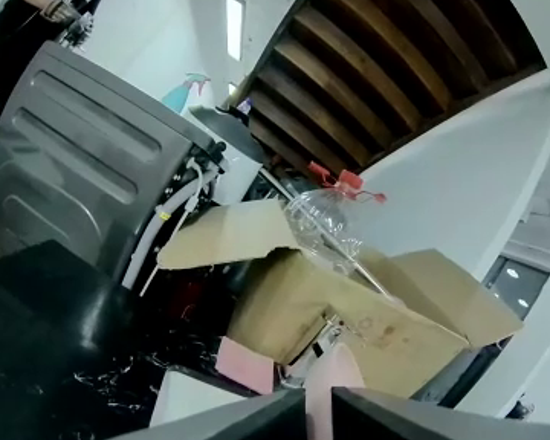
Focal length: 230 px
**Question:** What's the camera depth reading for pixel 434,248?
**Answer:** Roughly 37.2 in.

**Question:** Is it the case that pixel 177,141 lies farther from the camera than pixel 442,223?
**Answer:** No.

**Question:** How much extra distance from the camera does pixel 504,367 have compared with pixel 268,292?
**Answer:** Roughly 13.4 in.

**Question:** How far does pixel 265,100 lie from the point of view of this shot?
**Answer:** Roughly 81.7 in.

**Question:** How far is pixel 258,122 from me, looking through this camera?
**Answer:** Roughly 89.8 in.

